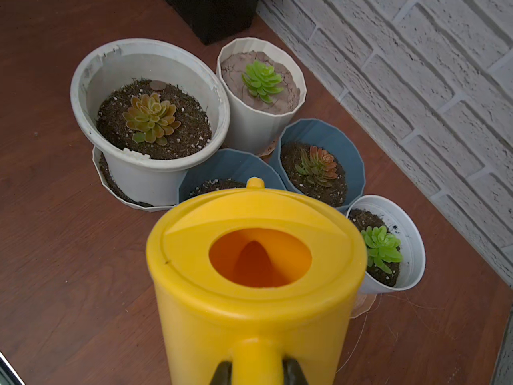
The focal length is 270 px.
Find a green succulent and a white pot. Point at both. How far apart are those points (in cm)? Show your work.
Green succulent: at (382, 243), depth ≈ 37.9 cm
White pot: at (129, 59), depth ≈ 33.6 cm
Offset in the image plane ≈ 39.9 cm
Depth offset = 37.9 - 33.6 = 4.3 cm
Distance = √(offset in the image plane² + depth offset²) = √(39.9² + 4.3²) = 40.1 cm
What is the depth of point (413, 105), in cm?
57.3
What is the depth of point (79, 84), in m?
0.284
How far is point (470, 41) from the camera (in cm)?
46.1
